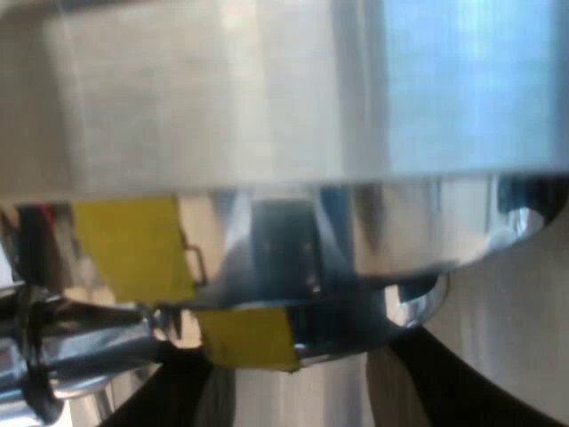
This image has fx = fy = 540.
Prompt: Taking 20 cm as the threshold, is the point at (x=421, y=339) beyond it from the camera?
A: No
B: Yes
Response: A

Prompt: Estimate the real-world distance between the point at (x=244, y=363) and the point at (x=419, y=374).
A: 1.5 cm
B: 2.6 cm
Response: B

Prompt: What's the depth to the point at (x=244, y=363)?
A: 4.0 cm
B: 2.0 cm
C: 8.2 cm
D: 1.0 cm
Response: C

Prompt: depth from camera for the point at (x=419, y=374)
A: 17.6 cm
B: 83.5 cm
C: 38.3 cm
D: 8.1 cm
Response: D

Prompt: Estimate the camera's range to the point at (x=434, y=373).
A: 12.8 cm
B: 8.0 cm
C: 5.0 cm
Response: B

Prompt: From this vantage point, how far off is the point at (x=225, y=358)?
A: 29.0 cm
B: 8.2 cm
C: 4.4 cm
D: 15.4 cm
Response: B

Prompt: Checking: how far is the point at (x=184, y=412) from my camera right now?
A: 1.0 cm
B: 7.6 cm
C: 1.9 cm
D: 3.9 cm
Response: B

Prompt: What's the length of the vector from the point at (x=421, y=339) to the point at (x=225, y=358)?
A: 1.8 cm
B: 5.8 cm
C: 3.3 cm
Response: C

